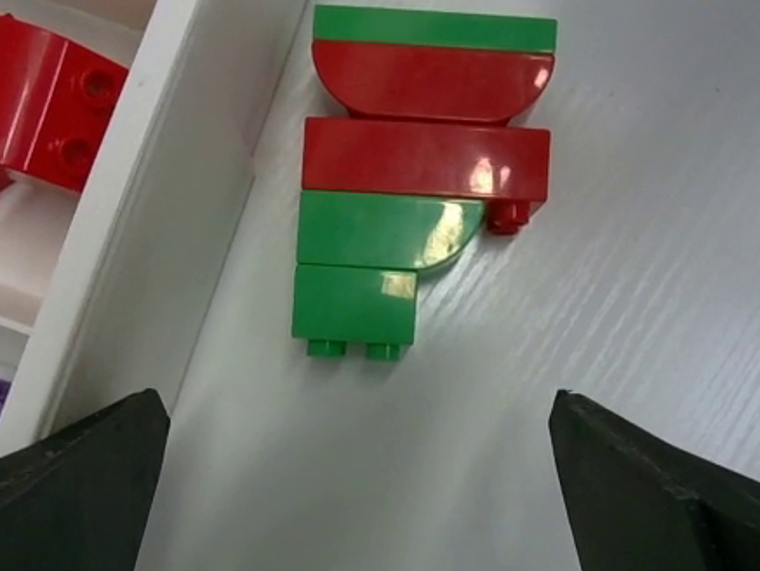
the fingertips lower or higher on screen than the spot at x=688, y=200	Lower.
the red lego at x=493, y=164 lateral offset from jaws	Right: 1.4 in.
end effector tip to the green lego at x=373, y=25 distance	4.0 in.
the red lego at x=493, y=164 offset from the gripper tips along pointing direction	2.4 in.
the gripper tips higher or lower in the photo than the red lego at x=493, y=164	Lower.
